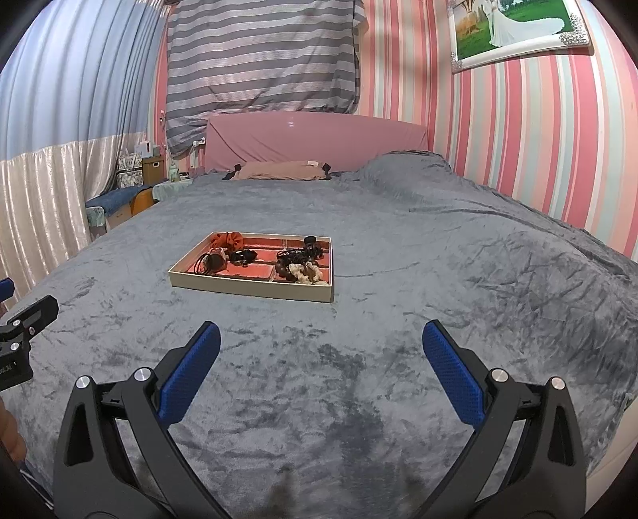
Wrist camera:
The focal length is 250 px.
Seen from the camera, the spot at 477,218 lies at a depth of 0.65 m.
Ranking the spot at 402,320 and the spot at 409,271 by depth, the farther comes out as the spot at 409,271.
In this image, the depth of the spot at 376,122 is roughly 1.90 m.
The z-distance from the camera to the spot at 252,119 is 1.84 m.
The spot at 433,78 is at a depth of 1.67 m.
